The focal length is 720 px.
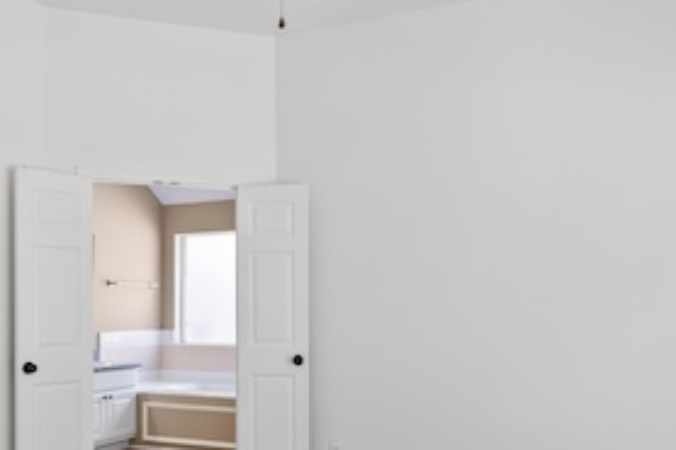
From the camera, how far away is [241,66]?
15.9 feet

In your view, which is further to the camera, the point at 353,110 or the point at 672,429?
the point at 353,110

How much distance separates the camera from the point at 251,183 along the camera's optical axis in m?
4.77

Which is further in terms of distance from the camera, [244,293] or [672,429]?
[244,293]

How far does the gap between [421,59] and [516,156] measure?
0.85 metres

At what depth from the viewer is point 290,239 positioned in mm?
4637

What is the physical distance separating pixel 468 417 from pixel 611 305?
1026mm

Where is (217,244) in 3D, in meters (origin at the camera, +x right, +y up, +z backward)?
(-1.22, -0.22, -7.32)

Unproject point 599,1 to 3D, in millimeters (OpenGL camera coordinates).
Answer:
(1410, 1183, -4043)

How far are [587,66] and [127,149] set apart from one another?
2733 mm

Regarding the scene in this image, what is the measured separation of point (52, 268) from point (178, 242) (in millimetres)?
3149

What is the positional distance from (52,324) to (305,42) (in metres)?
2.36

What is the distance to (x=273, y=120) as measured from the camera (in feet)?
16.0

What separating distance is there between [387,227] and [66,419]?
2.24 metres

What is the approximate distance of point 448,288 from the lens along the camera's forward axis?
4.24 meters

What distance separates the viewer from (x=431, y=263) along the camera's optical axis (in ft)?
14.1

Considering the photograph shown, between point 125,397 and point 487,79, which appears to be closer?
point 487,79

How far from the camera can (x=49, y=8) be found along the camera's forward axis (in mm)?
4451

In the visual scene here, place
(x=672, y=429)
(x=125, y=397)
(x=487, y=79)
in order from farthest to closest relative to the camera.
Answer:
(x=125, y=397), (x=487, y=79), (x=672, y=429)

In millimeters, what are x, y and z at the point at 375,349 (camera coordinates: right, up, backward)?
(235, -782, -4420)

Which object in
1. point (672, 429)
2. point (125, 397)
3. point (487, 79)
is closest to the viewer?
point (672, 429)

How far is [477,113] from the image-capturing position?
169 inches

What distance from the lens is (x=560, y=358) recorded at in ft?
12.8
